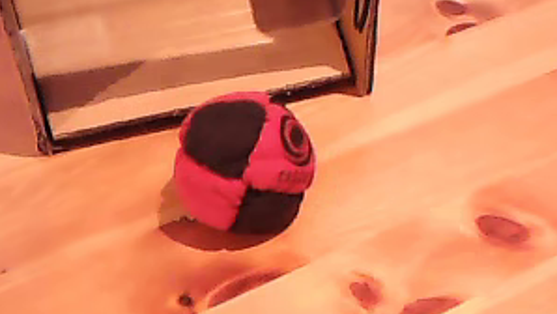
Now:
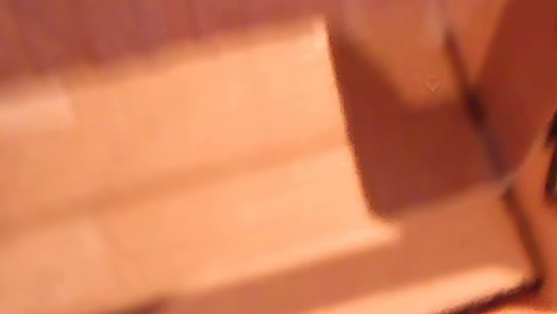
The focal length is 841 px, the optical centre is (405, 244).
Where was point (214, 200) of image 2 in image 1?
[169, 12]
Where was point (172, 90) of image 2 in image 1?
out of view
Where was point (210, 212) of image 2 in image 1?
[166, 18]
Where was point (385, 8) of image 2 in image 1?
out of view
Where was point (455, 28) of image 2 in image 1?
out of view
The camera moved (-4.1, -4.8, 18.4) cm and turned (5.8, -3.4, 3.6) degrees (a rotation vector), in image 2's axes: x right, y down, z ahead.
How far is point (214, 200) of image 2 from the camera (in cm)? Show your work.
In image 1: (169, 12)
Lens distortion: small
Corrected for the turn = (169, 12) rotated by (-5.8, 3.4, -3.6) degrees = (216, 117)
Disparity in y = 117 - 200 = -83 px
Pixels from centre = 117 - 244 = -127 px
Depth = (focal length · move down - pixels from centre · move ahead) / disparity = (841 · (-4.8) - (-127) · 18.4) / (-83) = (-4036.8 - (-2336.8)) / (-83) = -1700 / (-83) = 20.5 cm
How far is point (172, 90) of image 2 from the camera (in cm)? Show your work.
In image 1: out of view, so can't triangulate
Estimated depth ≈ 21.9 cm
